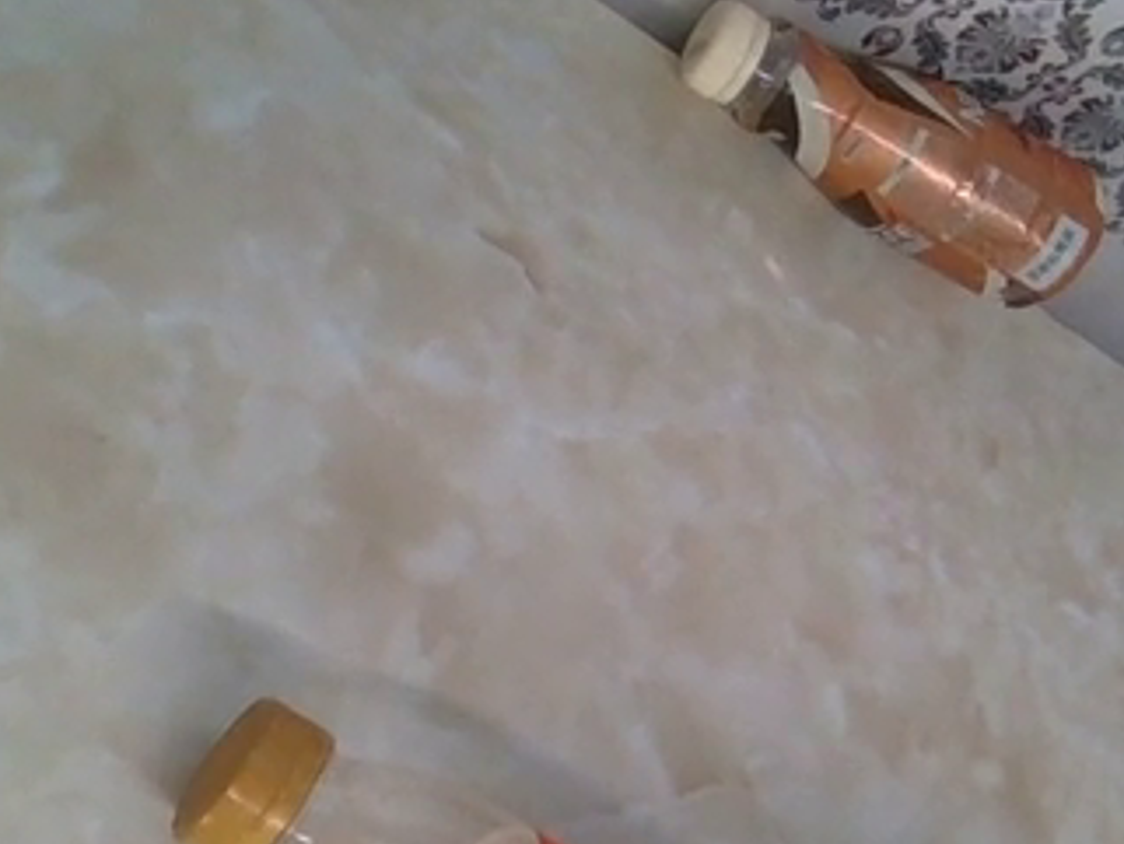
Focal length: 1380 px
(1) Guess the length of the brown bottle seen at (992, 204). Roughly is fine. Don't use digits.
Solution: seventeen centimetres
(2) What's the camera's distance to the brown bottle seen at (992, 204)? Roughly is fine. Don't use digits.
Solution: forty-nine centimetres
